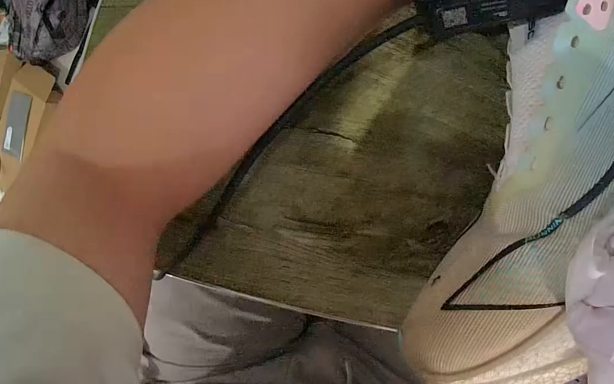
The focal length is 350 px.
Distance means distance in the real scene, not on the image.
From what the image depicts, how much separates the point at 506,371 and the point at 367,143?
140 mm

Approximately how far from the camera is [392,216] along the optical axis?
0.21 meters

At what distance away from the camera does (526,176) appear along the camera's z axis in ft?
0.38

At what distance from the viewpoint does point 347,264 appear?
216 millimetres

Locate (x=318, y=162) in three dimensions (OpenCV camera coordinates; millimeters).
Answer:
(7, -17, 204)

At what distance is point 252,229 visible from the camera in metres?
0.21

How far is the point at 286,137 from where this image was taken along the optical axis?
203mm

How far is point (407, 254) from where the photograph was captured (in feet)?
0.69

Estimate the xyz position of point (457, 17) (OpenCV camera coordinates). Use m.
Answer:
(0.083, -0.108, 0.177)

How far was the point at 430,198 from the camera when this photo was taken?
202 millimetres

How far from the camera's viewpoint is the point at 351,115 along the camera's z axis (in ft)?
0.65

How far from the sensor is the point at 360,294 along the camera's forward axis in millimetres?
219

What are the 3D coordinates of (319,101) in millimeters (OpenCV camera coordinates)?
(6, -52, 196)
